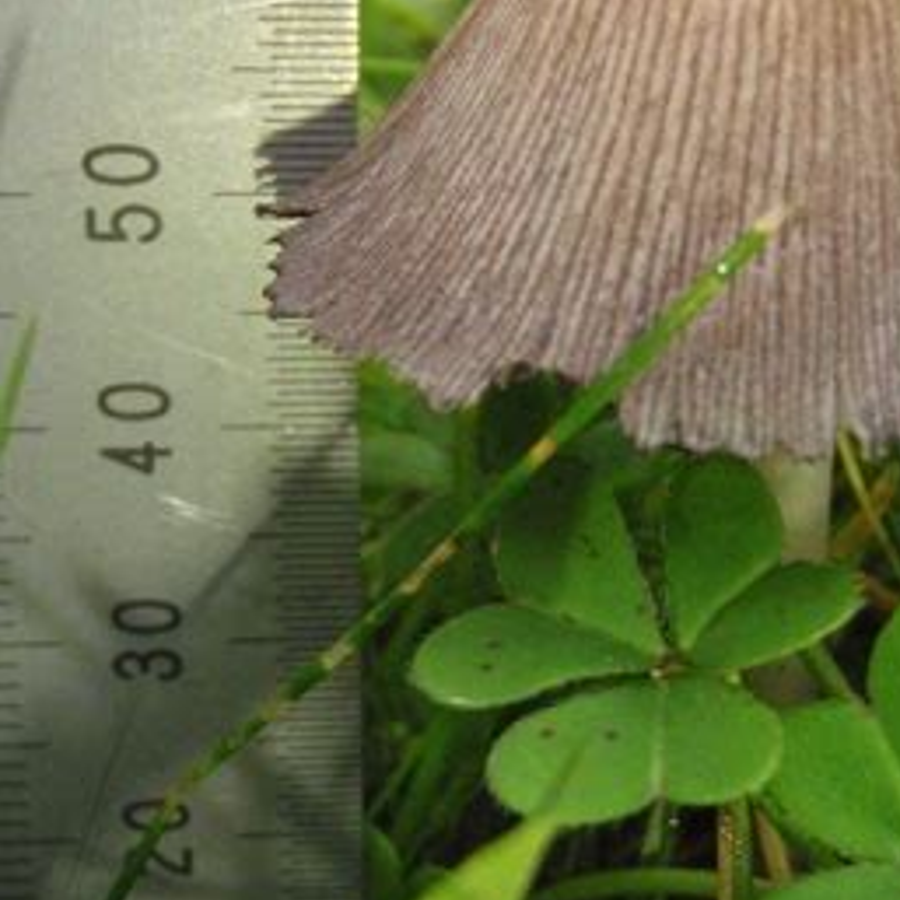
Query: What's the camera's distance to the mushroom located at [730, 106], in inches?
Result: Approximately 5.6 in.
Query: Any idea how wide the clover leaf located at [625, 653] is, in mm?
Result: Approximately 17 mm.
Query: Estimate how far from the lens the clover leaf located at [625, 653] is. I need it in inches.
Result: Approximately 5.9 in.
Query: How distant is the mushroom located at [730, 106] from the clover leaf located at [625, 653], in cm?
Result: Approximately 2.5 cm.
